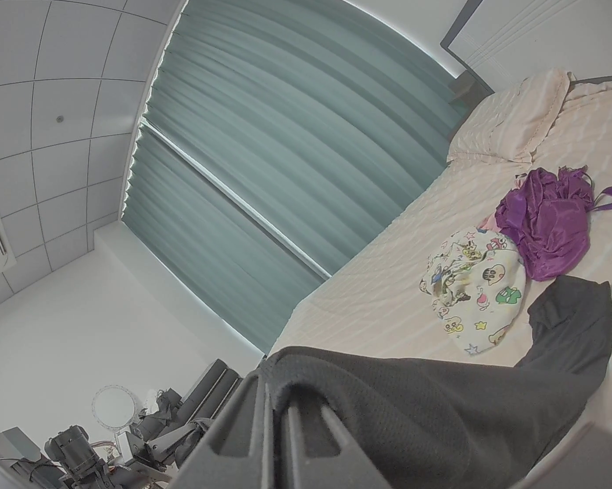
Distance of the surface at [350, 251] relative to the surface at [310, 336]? 37.9 in
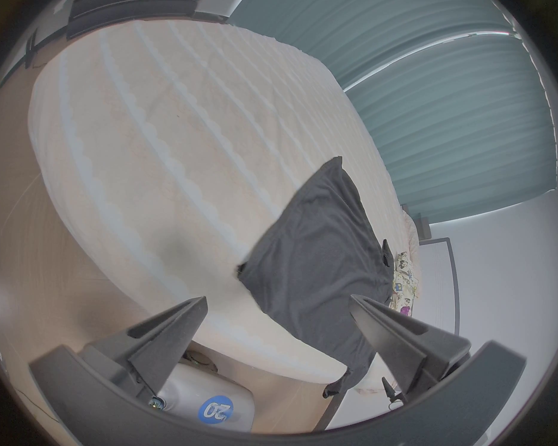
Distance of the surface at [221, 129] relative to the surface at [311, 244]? 8.6 in
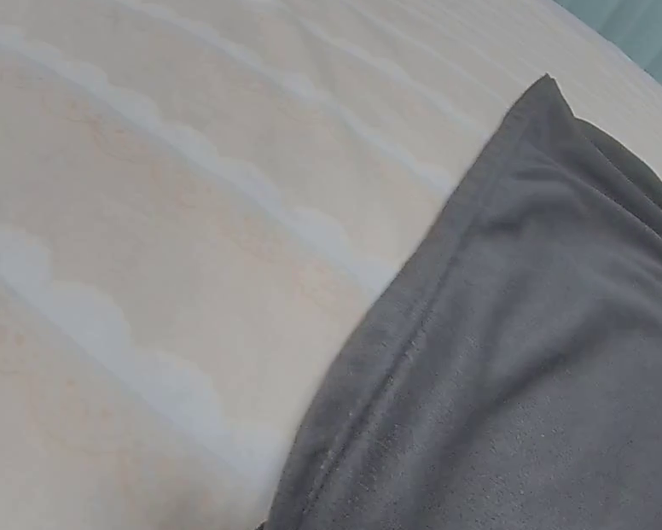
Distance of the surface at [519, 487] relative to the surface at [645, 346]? 5.0 in
